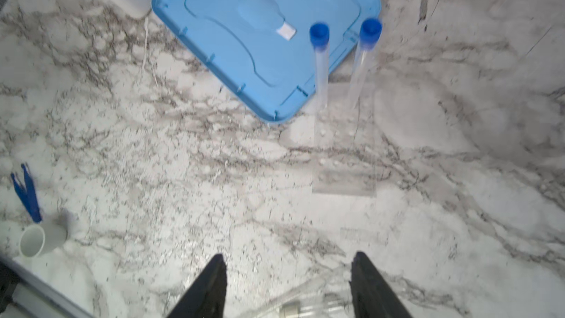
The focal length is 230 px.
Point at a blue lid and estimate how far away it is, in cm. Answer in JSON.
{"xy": [320, 40], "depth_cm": 18.1}
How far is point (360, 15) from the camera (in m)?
0.346
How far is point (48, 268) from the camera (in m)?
0.364
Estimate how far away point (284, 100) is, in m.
0.342
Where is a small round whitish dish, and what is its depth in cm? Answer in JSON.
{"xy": [43, 236], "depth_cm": 35.3}
